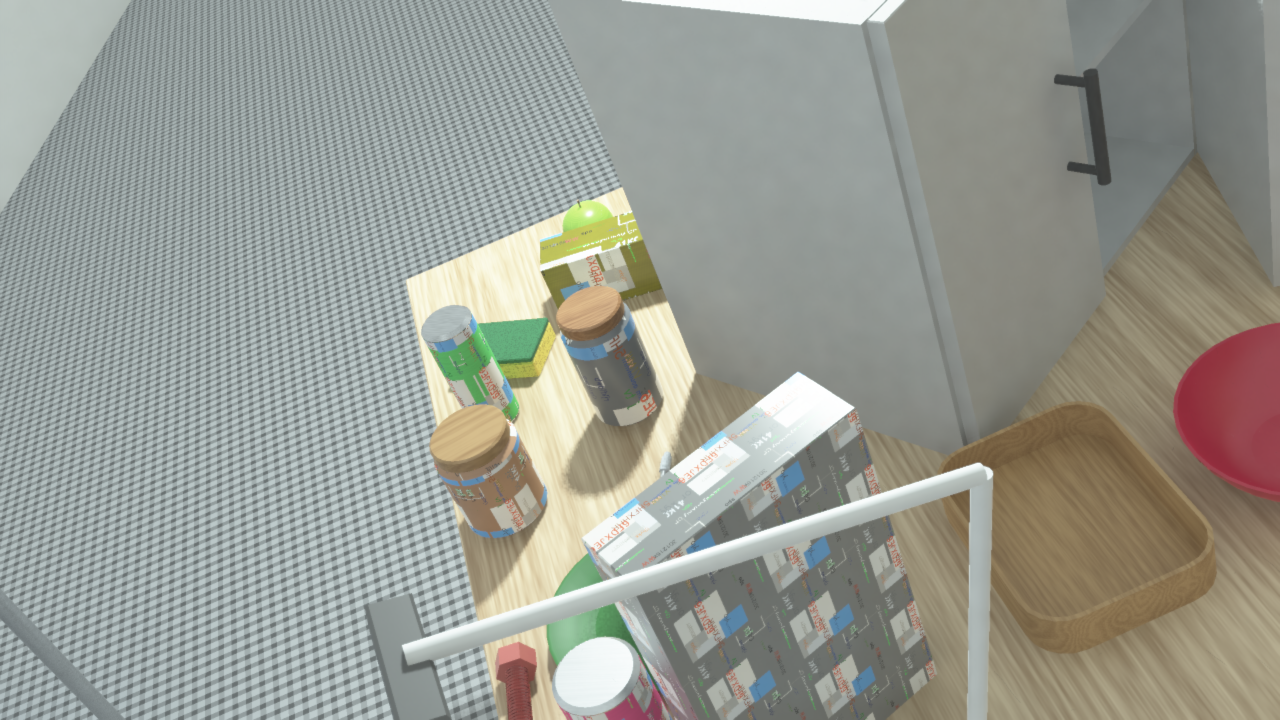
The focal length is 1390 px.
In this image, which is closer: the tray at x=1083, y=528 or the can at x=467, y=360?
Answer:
tray
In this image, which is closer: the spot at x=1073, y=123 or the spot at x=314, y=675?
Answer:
spot at x=1073, y=123
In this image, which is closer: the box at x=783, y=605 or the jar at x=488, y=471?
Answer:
box
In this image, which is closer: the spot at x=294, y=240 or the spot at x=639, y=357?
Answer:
spot at x=639, y=357
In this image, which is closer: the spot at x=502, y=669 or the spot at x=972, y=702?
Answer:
spot at x=972, y=702
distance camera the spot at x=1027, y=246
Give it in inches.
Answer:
44.6
